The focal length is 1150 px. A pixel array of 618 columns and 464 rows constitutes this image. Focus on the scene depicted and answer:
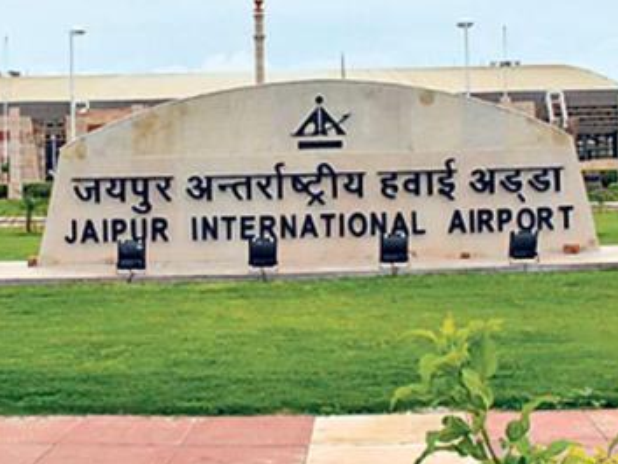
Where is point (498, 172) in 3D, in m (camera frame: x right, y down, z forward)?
(2.76, -0.87, 16.97)

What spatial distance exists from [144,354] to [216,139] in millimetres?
8614

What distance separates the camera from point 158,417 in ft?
21.9

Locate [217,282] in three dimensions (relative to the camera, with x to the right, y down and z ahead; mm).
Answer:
(-1195, 665, 15102)

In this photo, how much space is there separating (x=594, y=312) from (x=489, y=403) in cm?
817

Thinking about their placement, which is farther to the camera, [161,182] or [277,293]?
[161,182]

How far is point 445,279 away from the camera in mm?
14556

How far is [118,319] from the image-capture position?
11.0 metres

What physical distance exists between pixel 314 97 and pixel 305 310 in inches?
247

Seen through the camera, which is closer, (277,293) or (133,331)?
(133,331)

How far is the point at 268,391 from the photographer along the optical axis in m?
7.20

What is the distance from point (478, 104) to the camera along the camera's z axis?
17384 mm

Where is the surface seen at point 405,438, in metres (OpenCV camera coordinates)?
(0.50, 1.08, 6.04)

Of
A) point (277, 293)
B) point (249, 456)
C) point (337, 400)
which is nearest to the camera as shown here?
point (249, 456)

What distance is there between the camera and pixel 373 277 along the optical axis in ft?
49.1

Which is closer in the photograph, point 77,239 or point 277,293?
point 277,293

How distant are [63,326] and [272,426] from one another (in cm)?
471

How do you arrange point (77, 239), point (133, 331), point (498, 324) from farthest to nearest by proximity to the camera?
point (77, 239)
point (133, 331)
point (498, 324)

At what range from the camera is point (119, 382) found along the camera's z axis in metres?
7.58

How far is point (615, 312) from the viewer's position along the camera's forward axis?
10780mm

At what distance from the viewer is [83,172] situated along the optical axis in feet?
55.1

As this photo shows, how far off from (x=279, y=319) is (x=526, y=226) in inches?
281

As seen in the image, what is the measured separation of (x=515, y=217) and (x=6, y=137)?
2061 inches
